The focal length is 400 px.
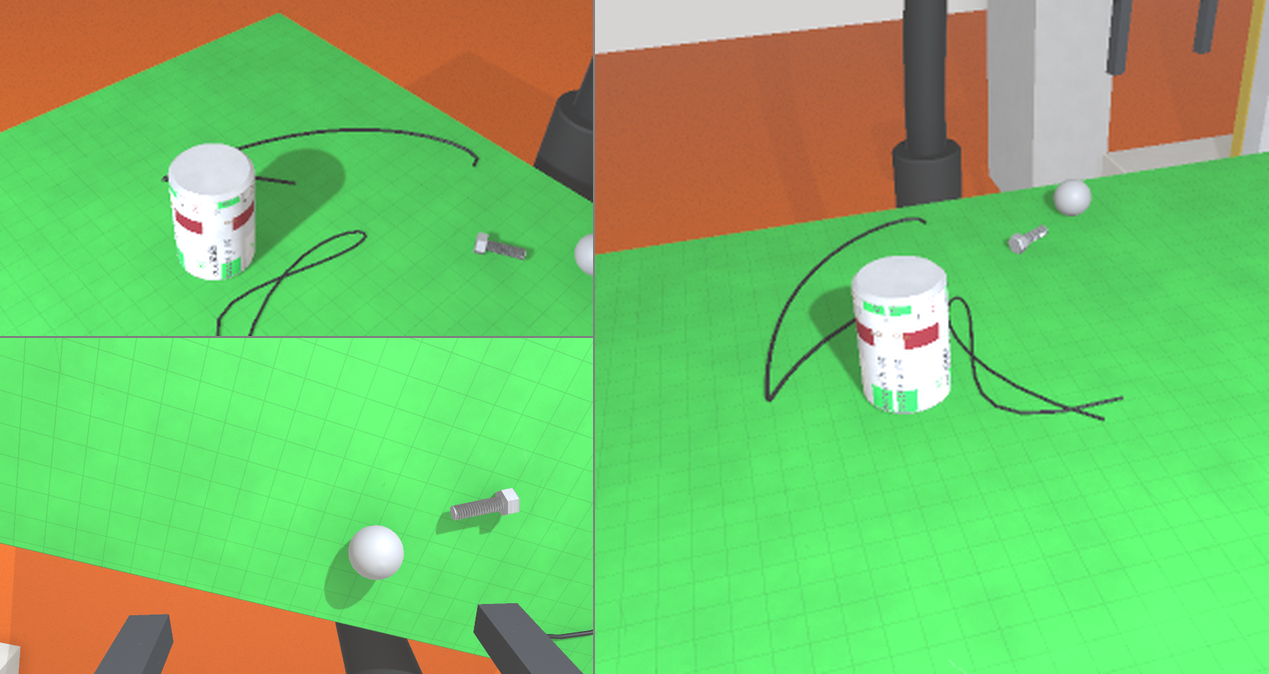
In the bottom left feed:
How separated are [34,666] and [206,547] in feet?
4.973

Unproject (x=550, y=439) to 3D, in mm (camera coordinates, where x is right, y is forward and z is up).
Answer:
(190, 299, 49)

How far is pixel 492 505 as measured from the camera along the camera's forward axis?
30.2cm

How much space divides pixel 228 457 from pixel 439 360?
0.164 m

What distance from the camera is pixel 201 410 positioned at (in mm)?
279

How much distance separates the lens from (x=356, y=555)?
29.2 cm

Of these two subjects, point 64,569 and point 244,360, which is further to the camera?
point 64,569

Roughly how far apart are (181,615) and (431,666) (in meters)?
0.951

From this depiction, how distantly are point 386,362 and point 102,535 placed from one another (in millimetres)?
250

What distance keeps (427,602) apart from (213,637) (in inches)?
47.43

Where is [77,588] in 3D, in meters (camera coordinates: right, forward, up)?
(-0.732, 1.315, -0.278)

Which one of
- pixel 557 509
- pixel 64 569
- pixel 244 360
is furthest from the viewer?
pixel 64 569

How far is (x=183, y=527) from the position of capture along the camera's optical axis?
1.023ft

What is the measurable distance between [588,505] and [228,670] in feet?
4.573

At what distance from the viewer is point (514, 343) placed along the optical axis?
0.895 feet

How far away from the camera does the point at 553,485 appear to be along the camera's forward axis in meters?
0.313

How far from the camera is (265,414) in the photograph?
0.926 ft

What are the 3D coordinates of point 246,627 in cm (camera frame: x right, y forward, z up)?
(-17.8, 140.4, -43.2)

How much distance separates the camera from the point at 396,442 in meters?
0.294

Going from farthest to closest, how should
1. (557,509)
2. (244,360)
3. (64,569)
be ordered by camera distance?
(64,569), (557,509), (244,360)

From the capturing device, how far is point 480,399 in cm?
28.6

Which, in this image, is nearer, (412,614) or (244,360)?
(244,360)

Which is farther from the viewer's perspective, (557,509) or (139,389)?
(557,509)
